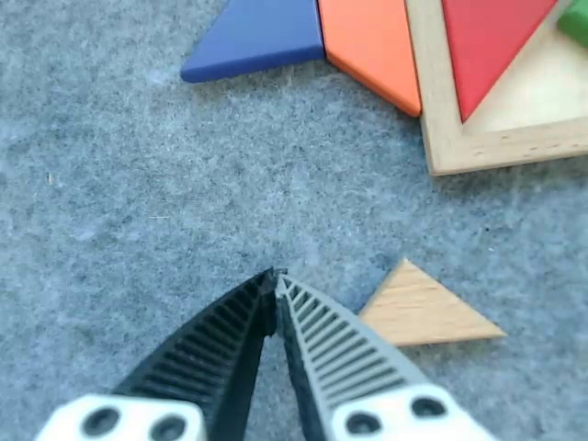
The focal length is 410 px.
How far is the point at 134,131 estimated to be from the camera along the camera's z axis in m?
0.14

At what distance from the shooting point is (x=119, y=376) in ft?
0.44

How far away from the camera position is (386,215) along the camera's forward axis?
0.409 feet

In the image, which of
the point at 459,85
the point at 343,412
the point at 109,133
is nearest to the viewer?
the point at 343,412

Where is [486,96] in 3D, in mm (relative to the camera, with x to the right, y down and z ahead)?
(53, -34, 115)

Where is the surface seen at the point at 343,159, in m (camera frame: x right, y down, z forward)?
(0.015, -0.019, 0.127)

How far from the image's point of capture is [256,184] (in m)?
0.13

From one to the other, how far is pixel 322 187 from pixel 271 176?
0.02 meters

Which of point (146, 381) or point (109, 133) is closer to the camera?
point (146, 381)

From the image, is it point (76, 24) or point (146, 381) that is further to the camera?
point (76, 24)

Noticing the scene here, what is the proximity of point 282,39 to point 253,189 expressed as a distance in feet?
0.15

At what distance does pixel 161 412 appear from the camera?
0.07m

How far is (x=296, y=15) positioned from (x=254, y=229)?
0.217 ft

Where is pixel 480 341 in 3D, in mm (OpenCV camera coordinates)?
(53, 35, 119)

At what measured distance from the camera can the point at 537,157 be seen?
11.2cm

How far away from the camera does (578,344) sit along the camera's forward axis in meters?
0.12

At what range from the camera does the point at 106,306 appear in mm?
135

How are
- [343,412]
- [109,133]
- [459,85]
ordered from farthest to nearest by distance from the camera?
[109,133] → [459,85] → [343,412]

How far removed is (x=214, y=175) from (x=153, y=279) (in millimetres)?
39

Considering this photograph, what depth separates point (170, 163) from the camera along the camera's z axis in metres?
0.14

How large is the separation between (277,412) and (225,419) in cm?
4.5

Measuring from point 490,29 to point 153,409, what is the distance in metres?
0.12

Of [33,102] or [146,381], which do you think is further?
[33,102]
